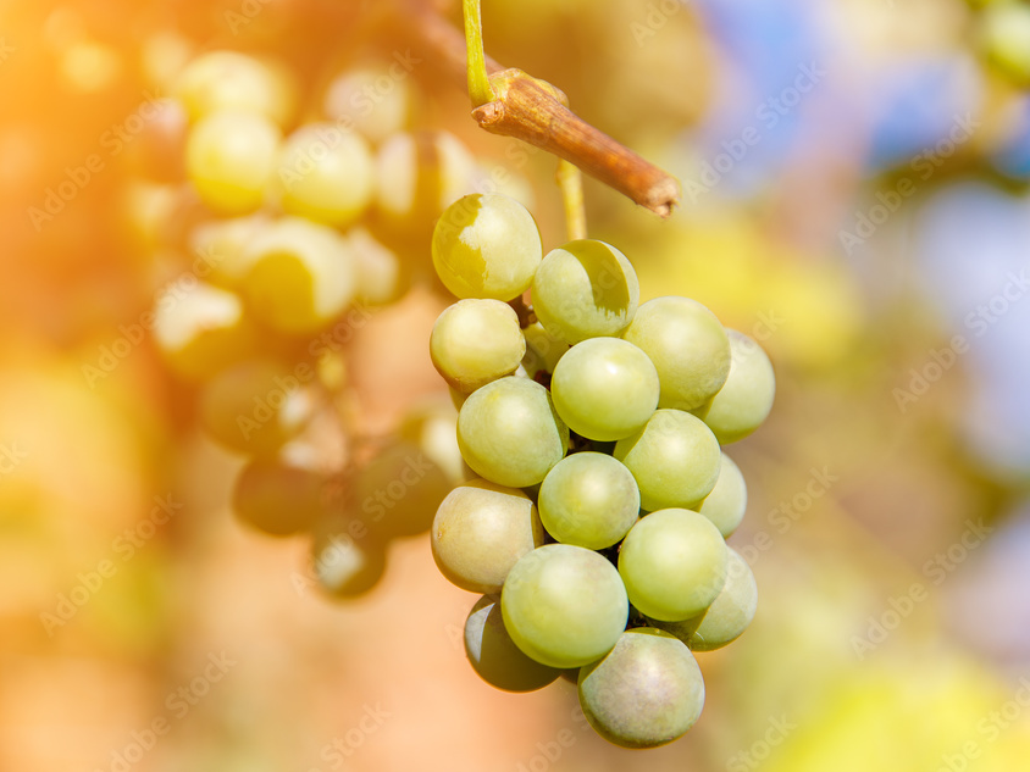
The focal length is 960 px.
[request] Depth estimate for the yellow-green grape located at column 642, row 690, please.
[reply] Approximately 13.3 centimetres.
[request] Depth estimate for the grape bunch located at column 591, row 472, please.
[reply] Approximately 13.7 centimetres.
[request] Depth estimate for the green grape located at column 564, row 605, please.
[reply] Approximately 13.0 centimetres.
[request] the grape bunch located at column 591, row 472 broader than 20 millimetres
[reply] Yes.
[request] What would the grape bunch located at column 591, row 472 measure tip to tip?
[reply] Approximately 8.2 centimetres.
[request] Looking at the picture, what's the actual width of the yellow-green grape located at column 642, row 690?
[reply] Approximately 1.7 centimetres.
